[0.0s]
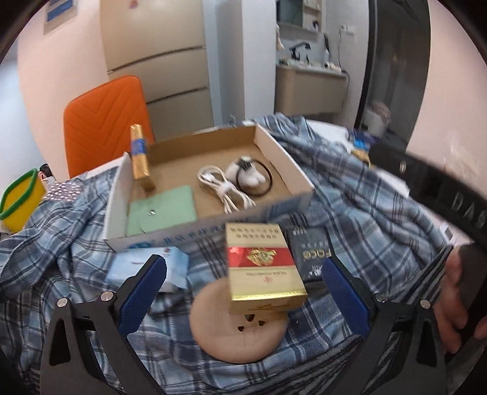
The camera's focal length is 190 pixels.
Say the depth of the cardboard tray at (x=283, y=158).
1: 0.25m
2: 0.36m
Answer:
1
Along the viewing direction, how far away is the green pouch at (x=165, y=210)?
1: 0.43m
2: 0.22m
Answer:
2
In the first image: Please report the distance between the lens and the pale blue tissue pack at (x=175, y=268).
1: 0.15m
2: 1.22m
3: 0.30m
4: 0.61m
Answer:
1
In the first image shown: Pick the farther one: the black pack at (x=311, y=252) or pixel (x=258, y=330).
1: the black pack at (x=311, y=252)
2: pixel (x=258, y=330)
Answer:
1
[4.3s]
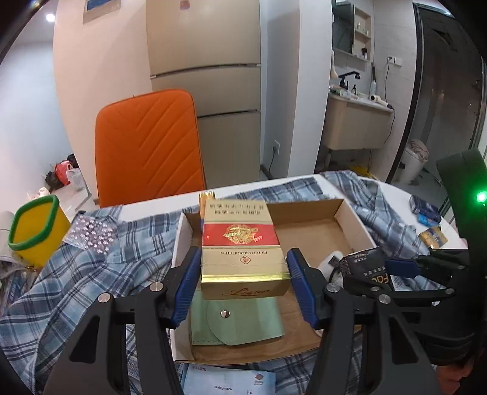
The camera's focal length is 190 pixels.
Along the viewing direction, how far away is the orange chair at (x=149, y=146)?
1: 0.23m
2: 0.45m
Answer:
2
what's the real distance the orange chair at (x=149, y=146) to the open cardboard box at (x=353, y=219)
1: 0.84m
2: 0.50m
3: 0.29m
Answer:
2
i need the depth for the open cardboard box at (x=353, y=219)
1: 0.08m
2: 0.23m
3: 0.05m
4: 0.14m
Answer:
2
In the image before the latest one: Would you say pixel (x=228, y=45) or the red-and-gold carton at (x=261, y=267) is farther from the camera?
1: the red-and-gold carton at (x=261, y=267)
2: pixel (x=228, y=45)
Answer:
2
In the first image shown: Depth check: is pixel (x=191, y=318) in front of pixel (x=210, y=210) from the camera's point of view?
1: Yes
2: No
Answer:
1
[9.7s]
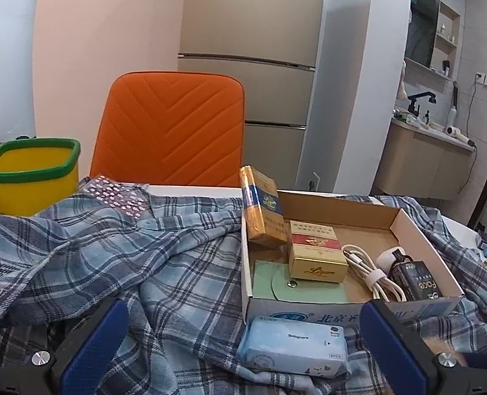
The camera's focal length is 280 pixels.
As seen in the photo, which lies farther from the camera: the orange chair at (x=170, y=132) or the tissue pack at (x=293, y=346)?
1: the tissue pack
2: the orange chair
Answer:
2
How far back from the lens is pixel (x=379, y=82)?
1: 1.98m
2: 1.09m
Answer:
2
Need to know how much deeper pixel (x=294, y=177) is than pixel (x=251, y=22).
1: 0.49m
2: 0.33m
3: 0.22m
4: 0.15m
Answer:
2
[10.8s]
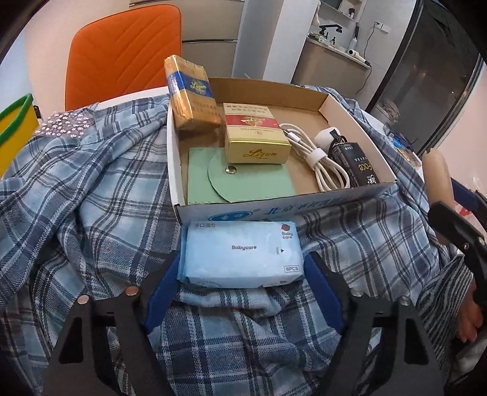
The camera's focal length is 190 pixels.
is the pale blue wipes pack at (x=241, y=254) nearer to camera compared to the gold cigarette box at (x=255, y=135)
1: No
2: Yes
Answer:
2
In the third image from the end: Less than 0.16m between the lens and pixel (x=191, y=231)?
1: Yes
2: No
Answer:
2
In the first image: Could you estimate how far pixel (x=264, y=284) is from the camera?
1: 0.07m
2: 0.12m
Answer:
2
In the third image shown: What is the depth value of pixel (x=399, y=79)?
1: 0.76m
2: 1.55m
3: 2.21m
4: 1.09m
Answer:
4
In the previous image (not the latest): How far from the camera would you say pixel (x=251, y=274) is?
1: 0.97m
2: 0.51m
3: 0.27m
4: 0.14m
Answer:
3
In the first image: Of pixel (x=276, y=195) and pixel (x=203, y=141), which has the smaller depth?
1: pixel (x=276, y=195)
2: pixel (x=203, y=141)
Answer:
1
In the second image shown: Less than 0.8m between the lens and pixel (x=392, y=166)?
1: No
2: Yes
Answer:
1
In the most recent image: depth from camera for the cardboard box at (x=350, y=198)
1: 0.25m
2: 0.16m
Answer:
2
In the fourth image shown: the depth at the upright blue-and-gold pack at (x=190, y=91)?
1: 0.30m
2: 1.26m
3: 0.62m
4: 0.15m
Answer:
4
